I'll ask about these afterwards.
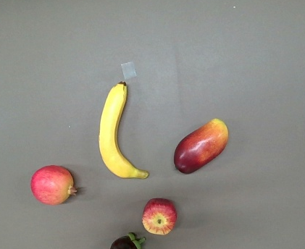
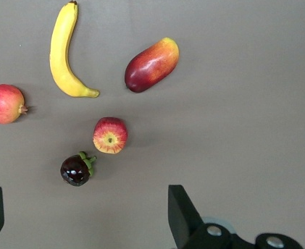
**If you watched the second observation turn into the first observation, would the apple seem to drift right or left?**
right

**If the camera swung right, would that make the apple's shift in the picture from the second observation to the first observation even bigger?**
no

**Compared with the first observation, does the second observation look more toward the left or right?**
right

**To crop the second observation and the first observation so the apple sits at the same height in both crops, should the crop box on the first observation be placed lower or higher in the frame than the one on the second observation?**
lower

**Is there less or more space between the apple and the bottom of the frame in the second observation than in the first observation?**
more

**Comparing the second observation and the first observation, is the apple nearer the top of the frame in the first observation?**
no

